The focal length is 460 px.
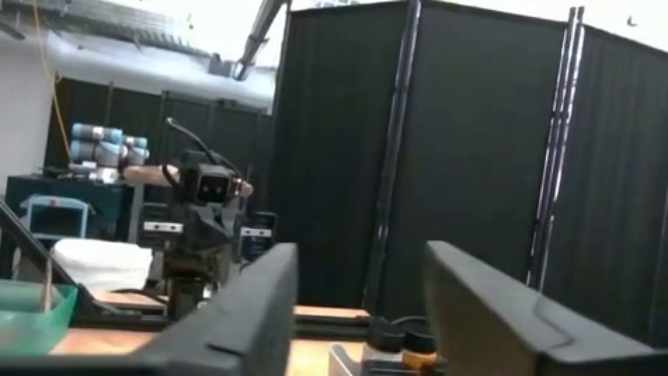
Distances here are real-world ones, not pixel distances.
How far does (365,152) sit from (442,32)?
1.504 feet

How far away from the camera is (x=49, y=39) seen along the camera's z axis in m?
4.505

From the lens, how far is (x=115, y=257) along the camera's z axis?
2241 mm

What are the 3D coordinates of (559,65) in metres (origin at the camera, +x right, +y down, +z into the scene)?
(0.733, -0.401, 1.501)

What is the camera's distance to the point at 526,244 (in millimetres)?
1559

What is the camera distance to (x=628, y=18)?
144.30 inches

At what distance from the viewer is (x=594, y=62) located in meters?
1.500

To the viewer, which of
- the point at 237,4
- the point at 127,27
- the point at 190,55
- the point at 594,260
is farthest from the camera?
the point at 190,55

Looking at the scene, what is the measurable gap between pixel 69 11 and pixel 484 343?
5.242 meters

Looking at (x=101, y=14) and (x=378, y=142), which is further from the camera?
(x=101, y=14)

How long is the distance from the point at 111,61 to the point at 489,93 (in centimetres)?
438.3

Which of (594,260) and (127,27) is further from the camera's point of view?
(127,27)

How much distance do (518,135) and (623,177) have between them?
43.3 centimetres

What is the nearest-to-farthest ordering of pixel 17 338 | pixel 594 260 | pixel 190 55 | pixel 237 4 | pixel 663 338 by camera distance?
1. pixel 17 338
2. pixel 594 260
3. pixel 663 338
4. pixel 237 4
5. pixel 190 55

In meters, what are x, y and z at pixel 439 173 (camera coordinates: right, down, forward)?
(0.346, -0.049, 1.510)

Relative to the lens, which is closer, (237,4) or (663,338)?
(663,338)

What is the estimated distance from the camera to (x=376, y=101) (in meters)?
1.536

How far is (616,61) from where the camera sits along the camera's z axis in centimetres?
152.4

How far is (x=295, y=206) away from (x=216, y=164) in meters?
1.020

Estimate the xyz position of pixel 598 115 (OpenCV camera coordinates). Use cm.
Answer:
(88.1, -24.2, 154.0)

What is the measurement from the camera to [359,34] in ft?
5.151

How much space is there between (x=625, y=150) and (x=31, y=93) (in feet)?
16.581

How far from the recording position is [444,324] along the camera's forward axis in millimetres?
94
